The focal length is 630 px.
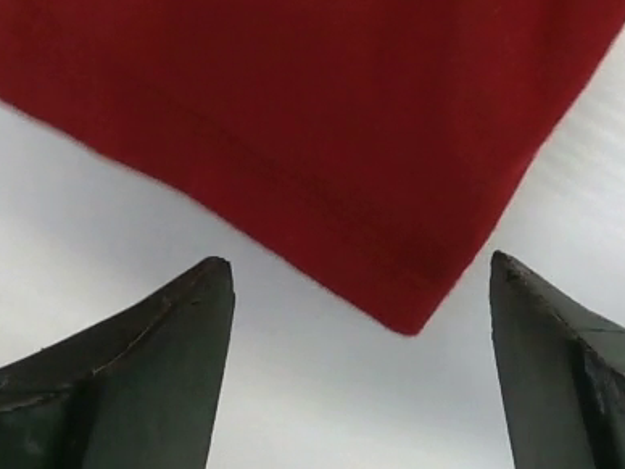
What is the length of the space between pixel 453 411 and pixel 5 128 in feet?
0.537

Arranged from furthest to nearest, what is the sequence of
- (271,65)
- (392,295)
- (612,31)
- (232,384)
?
1. (232,384)
2. (392,295)
3. (271,65)
4. (612,31)

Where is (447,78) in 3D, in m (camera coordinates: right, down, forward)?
(0.032, -0.037, 0.145)

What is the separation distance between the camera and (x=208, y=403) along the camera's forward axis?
0.130 m

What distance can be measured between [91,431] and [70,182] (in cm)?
13.2

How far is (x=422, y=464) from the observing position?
22.0cm

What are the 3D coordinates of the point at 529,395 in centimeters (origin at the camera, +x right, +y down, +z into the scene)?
(3.9, 2.9, 11.3)

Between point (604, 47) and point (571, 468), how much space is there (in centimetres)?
8.9

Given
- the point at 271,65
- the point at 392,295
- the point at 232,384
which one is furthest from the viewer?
the point at 232,384

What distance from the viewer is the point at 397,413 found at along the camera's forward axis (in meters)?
0.211

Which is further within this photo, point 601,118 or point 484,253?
point 484,253

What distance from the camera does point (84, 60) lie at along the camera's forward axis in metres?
0.169

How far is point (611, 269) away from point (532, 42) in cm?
6.8

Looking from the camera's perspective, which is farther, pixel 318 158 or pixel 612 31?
pixel 318 158

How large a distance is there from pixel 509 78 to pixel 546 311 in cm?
6.1

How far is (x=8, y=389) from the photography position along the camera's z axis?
3.02 inches

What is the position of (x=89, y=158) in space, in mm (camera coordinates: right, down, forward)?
(-65, -22, 188)

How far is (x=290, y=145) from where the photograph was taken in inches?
6.49

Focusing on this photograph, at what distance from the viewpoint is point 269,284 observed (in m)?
0.196

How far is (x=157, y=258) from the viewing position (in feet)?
0.660

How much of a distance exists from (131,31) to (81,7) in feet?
0.046

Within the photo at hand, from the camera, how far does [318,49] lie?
0.494 feet
